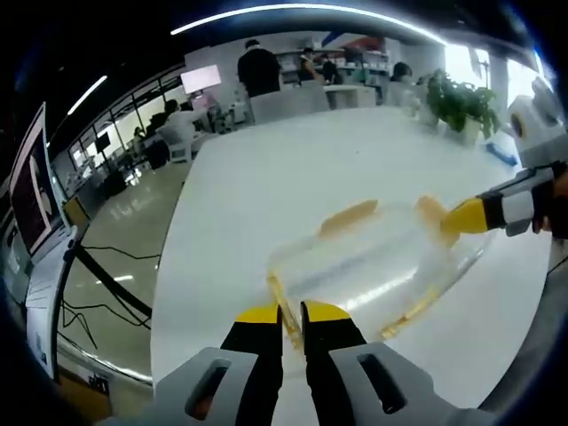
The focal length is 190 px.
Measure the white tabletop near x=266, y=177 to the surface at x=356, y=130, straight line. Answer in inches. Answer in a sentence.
As the crow flies, the white tabletop near x=266, y=177 to the surface at x=356, y=130 is 16.2 inches.
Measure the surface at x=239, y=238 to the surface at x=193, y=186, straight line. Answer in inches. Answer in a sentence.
As the crow flies, the surface at x=239, y=238 to the surface at x=193, y=186 is 11.5 inches.
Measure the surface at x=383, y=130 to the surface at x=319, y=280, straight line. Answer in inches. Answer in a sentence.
As the crow flies, the surface at x=383, y=130 to the surface at x=319, y=280 is 25.0 inches.
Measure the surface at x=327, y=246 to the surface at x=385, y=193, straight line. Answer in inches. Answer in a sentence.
As the crow flies, the surface at x=327, y=246 to the surface at x=385, y=193 is 7.2 inches.
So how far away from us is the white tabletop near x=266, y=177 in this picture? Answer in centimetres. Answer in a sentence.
Along the camera's viewing axis, the white tabletop near x=266, y=177 is 43.5 centimetres out.
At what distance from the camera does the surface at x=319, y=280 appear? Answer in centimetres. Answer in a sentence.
The surface at x=319, y=280 is at a depth of 19.3 centimetres.
